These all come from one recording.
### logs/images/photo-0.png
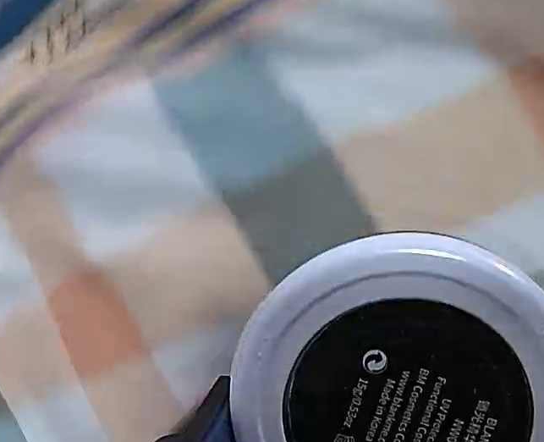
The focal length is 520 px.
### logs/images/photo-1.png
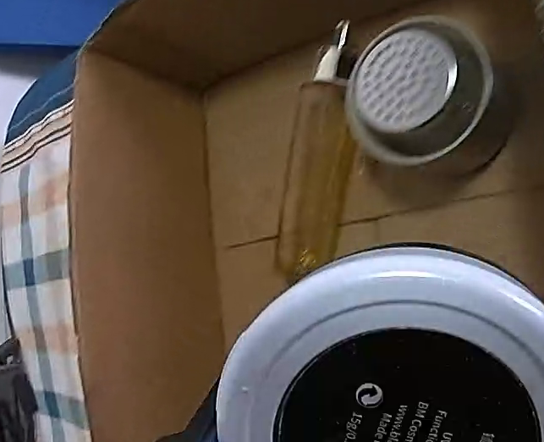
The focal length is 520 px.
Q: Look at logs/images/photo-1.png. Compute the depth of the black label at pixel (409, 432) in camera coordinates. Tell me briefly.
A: I'd estimate 8.5 cm.
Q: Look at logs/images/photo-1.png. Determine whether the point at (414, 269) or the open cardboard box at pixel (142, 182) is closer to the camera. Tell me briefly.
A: The point at (414, 269) is closer to the camera.
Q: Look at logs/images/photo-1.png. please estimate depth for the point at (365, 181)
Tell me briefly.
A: It's 30.4 cm away.
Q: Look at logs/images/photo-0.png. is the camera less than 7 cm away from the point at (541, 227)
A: No.
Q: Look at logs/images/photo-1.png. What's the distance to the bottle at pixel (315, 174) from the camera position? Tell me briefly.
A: The camera is 30.0 cm from the bottle at pixel (315, 174).
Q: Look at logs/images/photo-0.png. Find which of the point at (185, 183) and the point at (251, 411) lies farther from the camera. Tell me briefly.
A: Probably the point at (185, 183).
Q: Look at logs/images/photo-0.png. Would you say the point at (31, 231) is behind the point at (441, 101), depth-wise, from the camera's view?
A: Yes.
